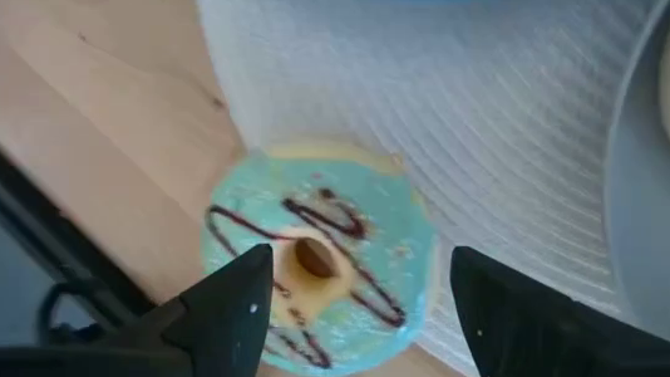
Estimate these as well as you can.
Question: Tell me the distance from the viewpoint to the green iced donut at (319, 273). In millimetres, please. Digits only.
Answer: 125

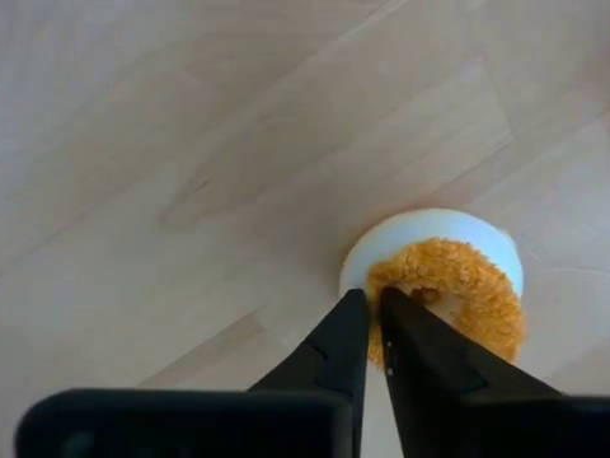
Question: Tell me the distance from the viewpoint to pixel (20, 381). In millimetres, please. Digits only.
Answer: 125

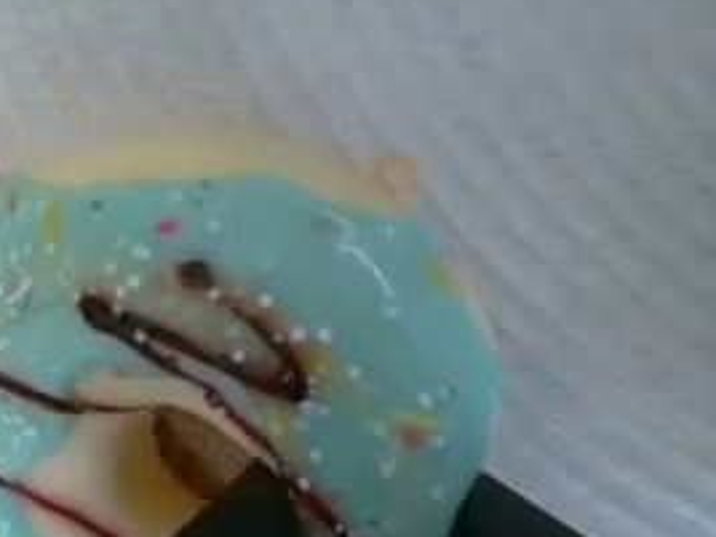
Question: Tell me the distance from the viewpoint to the white mat at (583, 209). In millimetres, please. Digits only.
Answer: 105

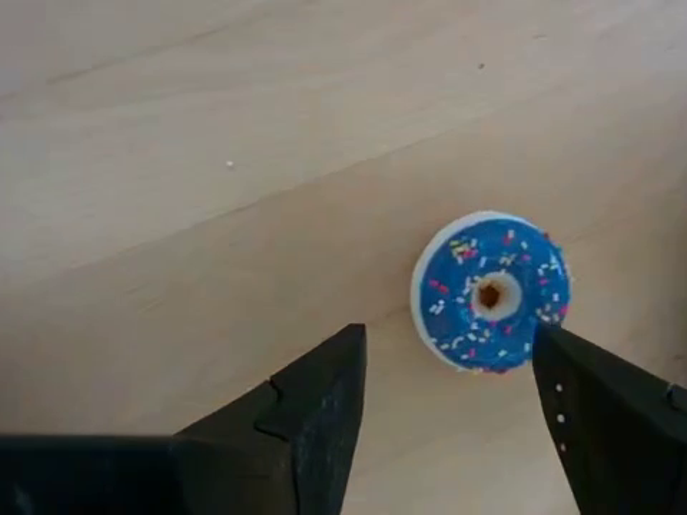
Question: Tell me the distance from the viewpoint to pixel (254, 408). In millimetres, please. Digits only.
Answer: 67

